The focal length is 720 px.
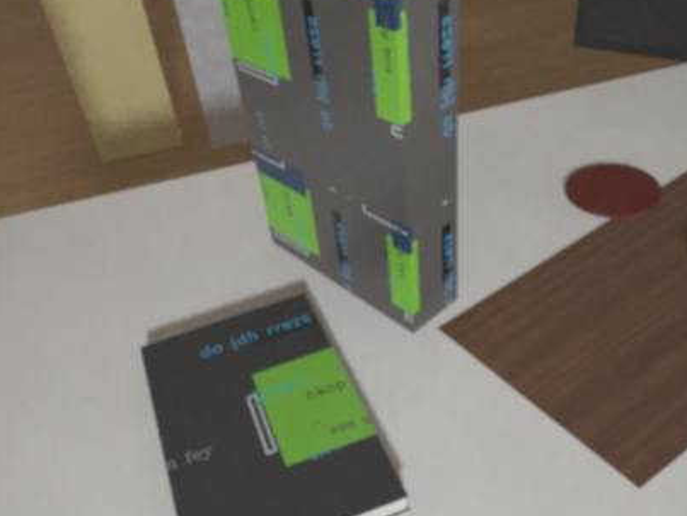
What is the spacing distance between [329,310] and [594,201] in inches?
11.28

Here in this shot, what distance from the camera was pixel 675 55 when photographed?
730 mm

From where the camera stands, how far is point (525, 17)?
2586mm

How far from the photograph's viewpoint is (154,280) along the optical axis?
71.5 centimetres

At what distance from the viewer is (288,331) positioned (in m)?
0.614

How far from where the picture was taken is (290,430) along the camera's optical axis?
0.535 meters

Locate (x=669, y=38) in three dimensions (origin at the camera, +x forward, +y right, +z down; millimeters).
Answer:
(724, 311, -210)

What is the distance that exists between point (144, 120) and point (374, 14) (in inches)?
70.06

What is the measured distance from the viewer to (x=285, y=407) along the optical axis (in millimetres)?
551

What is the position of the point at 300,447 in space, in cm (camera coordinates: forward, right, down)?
(52.2, -3.1, 13.9)

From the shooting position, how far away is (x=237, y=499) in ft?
1.617

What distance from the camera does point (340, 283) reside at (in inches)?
26.56

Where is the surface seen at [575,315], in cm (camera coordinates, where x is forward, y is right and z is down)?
(61.9, 19.4, 4.9)

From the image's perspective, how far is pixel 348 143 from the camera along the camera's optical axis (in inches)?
21.56
